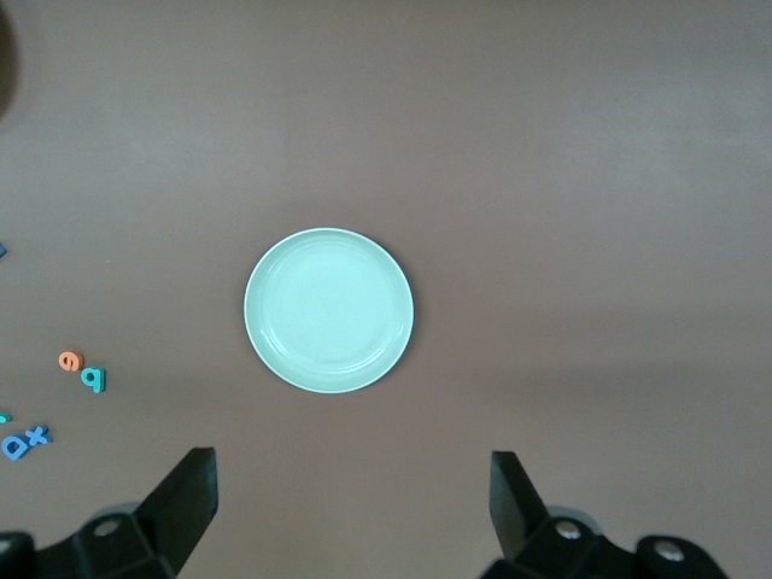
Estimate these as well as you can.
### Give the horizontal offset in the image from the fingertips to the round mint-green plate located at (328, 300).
left: 5.8 centimeters

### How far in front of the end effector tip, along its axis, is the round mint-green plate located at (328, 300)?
40.0 centimeters

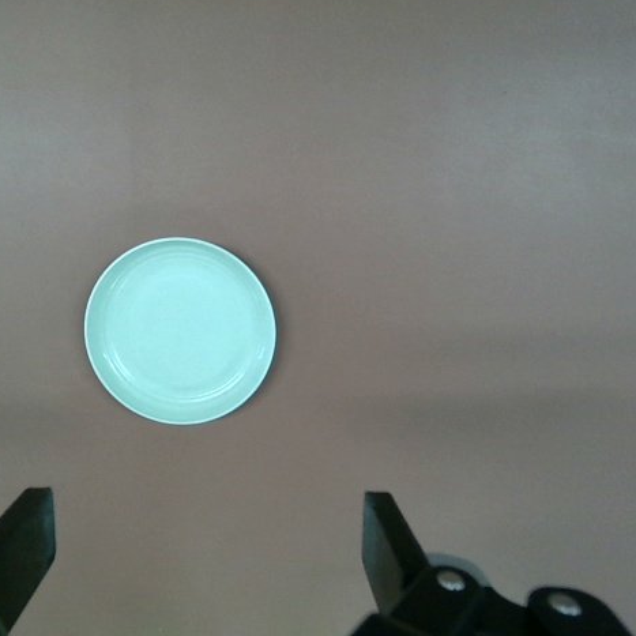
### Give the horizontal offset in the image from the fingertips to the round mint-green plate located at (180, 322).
left: 5.8 centimeters

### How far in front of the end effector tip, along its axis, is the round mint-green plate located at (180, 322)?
40.0 centimeters

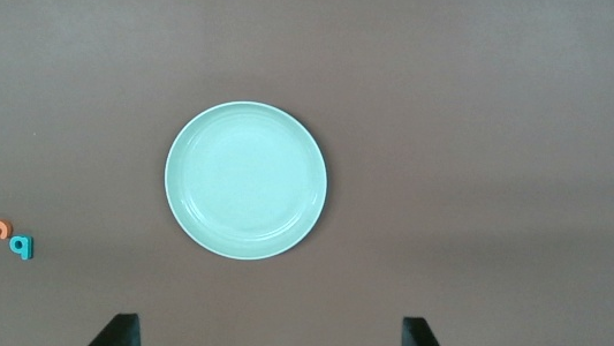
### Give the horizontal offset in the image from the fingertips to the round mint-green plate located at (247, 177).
left: 5.8 centimeters

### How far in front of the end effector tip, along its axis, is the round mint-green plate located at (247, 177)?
40.0 centimeters

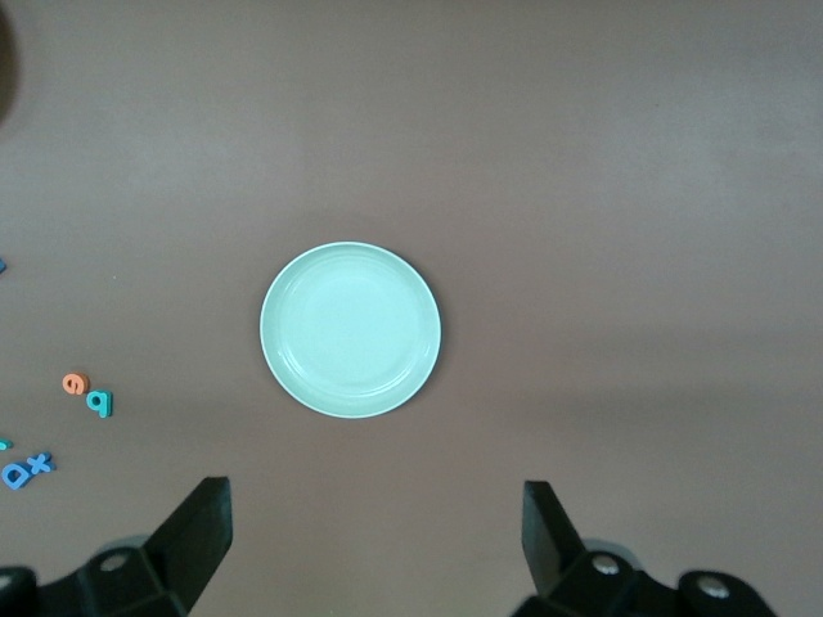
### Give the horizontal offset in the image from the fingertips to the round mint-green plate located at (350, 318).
left: 5.8 centimeters

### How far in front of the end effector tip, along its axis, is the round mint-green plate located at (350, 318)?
40.0 centimeters

